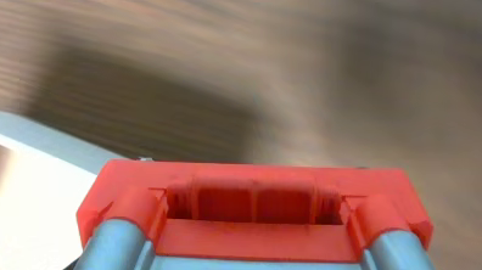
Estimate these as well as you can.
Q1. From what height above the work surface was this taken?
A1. It's 28.1 cm up.

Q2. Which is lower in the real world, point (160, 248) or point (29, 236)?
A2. It's point (29, 236).

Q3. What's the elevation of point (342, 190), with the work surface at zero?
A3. It's 19.3 cm up.

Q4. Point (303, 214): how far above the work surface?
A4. It's 19.3 cm up.

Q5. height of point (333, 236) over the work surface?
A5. Its height is 20.2 cm.

